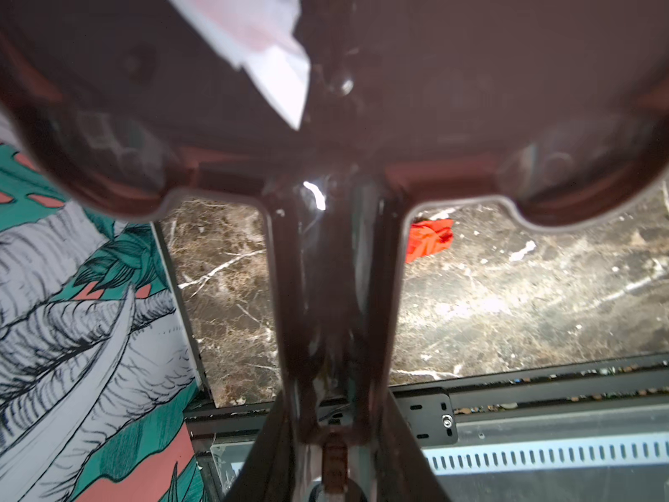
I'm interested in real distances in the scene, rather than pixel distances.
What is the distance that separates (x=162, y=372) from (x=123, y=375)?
0.064m

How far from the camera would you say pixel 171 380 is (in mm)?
465

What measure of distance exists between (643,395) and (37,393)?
67.9 cm

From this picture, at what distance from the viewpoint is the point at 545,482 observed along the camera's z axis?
0.371 meters

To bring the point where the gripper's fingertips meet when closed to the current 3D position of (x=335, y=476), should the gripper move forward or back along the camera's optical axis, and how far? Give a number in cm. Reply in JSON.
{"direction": "back", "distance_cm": 3.1}

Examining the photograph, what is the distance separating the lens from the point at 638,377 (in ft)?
1.083

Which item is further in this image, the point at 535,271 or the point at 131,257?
the point at 131,257

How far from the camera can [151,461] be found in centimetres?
41.0

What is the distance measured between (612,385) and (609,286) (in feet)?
0.372

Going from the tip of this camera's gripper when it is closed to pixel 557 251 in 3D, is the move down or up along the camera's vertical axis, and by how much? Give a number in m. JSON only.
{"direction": "up", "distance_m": 0.048}

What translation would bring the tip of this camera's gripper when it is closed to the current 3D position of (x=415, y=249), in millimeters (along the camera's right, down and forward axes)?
(99, -50, 246)

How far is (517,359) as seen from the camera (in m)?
0.355

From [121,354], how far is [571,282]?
0.585 meters

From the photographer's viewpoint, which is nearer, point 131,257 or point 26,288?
point 26,288

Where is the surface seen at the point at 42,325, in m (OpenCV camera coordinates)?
(-0.326, 0.077, 0.316)

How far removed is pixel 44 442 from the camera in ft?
0.990

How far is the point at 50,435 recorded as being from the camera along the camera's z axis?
30.7 cm

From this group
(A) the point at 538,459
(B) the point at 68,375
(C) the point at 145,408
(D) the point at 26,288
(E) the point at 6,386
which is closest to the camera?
(E) the point at 6,386

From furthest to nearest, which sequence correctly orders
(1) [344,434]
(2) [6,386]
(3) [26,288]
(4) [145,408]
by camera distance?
(4) [145,408] → (3) [26,288] → (2) [6,386] → (1) [344,434]

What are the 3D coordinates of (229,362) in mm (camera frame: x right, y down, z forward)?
(-162, 160, 440)

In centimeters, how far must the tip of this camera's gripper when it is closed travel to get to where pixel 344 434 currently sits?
2.2

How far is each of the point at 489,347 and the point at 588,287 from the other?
12.6 centimetres

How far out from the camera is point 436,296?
1.186 ft

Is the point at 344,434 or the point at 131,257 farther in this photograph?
the point at 131,257

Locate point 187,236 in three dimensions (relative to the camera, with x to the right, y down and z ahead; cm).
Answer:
(-21.8, -2.0, 41.8)

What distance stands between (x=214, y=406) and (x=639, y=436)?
22.57 inches

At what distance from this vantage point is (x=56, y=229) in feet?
1.138
